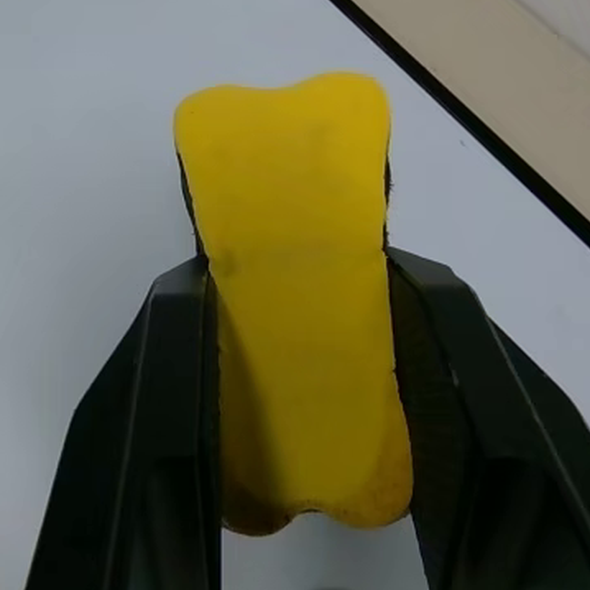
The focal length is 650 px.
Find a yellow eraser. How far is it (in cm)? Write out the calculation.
Location: (283, 165)
Edges: (279, 89), (306, 509)
Size in the image = √((306 − 279)² + (509 − 89)²) = 421 px
Physical size ≈ 6.1 cm
Distance = focal length × physical size ÷ size in the image = 650 × 6.1 ÷ 421 = 9.4 cm
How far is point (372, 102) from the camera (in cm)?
10.1
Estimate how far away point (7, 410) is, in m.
0.185
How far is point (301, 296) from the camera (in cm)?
9.1
